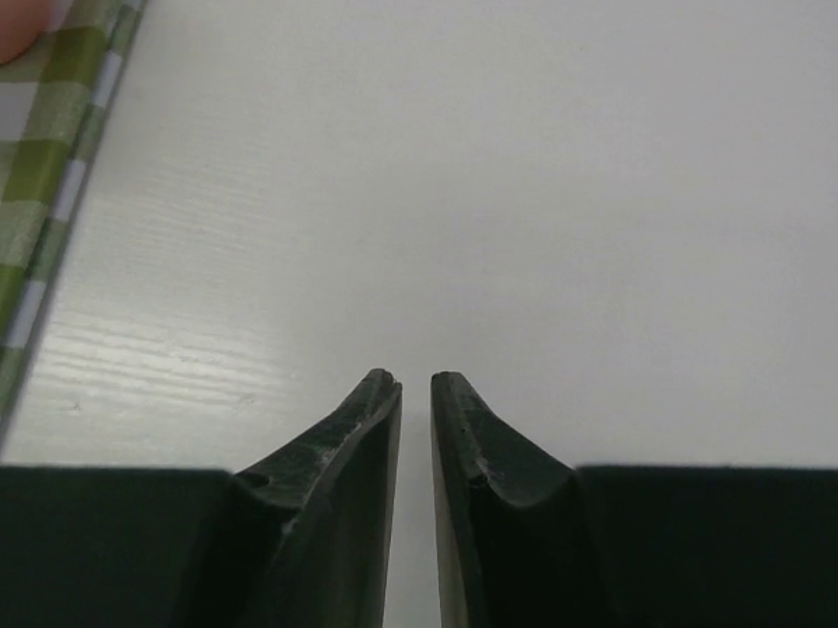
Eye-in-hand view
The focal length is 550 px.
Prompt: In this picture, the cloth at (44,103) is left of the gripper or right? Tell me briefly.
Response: Left, no doubt.

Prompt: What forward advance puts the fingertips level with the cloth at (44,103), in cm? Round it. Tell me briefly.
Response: Roughly 11 cm ahead of the tips.

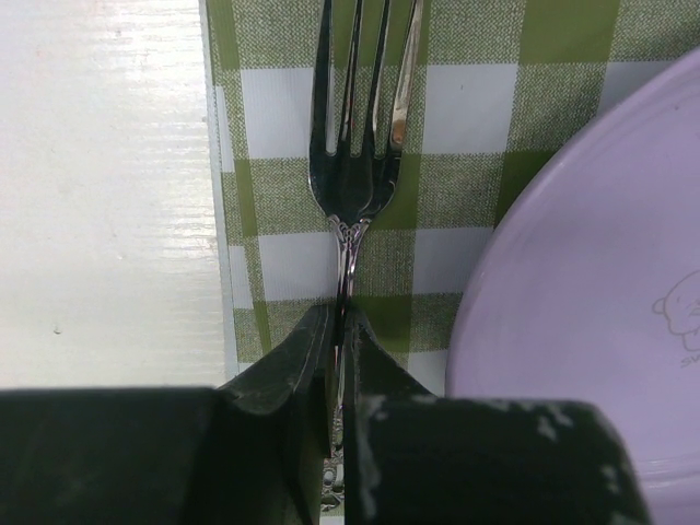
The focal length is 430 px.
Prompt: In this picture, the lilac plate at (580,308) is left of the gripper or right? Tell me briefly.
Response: Right, no doubt.

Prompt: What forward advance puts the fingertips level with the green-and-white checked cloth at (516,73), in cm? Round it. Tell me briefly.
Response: Roughly 3 cm ahead of the tips.

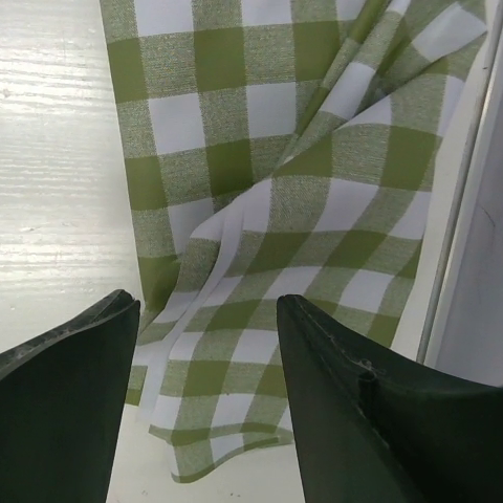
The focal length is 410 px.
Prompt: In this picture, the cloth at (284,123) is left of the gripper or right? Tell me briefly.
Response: Right, no doubt.

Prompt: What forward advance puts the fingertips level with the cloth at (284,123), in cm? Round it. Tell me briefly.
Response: Roughly 10 cm ahead of the tips.

